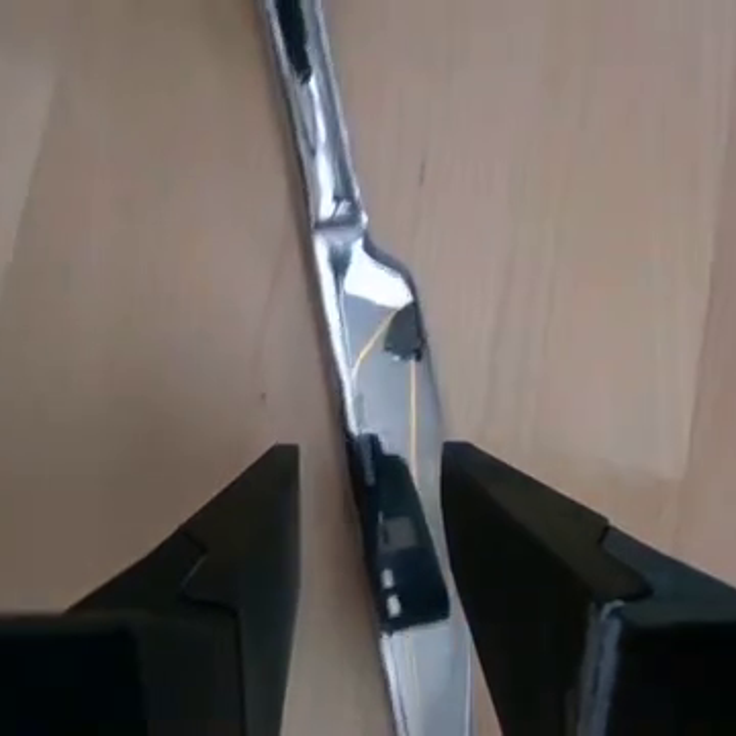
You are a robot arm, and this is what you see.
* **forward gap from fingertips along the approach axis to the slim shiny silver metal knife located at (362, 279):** 0.029 meters
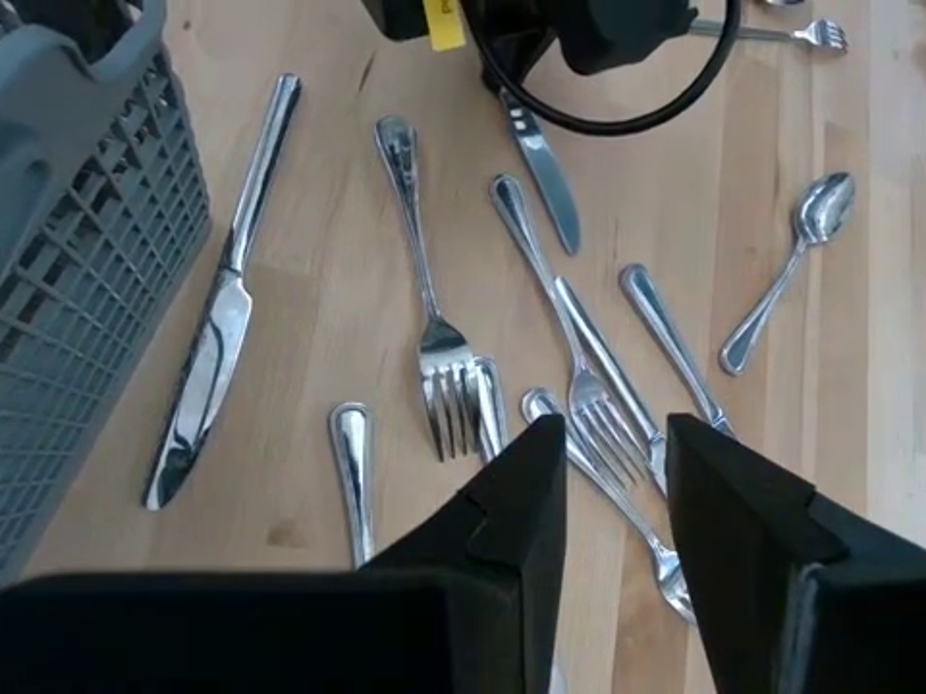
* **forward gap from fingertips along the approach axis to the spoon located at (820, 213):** 0.356 meters
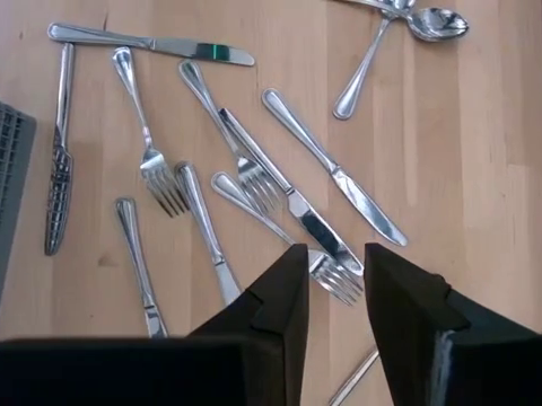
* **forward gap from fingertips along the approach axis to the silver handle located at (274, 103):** 0.303 meters
